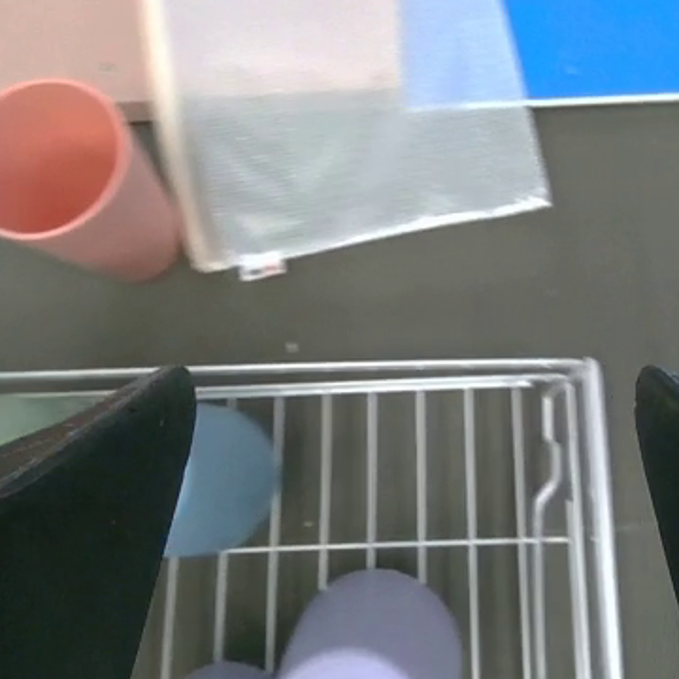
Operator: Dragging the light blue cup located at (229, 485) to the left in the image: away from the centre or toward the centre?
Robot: away from the centre
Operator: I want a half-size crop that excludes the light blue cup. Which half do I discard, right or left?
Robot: left
